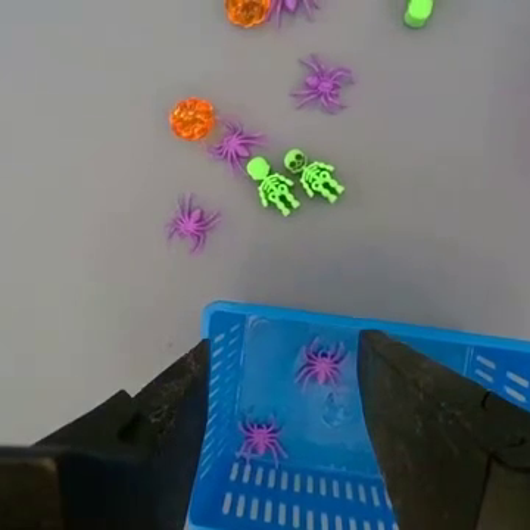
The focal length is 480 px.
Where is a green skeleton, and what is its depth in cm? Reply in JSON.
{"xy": [317, 178], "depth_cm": 24.6}
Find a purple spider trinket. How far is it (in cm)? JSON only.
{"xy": [231, 152], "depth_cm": 25.9}
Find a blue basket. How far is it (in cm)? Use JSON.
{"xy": [314, 490], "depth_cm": 25.7}
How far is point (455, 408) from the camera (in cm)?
6.8
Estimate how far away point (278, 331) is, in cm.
26.6
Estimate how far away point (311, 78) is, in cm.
25.2
